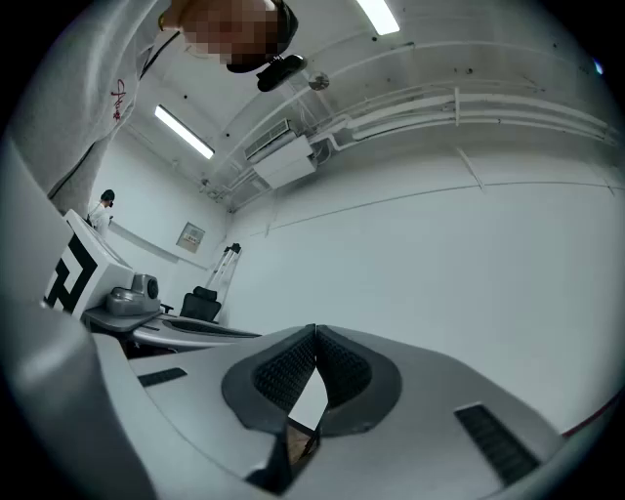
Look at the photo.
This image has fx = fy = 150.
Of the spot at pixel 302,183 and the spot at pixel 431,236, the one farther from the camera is the spot at pixel 302,183.
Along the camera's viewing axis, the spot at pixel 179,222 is 2.37 m out.
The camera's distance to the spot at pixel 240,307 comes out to 1.76 m.
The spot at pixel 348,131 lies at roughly 1.44 m from the camera.
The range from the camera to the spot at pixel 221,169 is 2.29 m.
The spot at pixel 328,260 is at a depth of 1.34 m.
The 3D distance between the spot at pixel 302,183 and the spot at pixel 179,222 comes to 2.63 m.
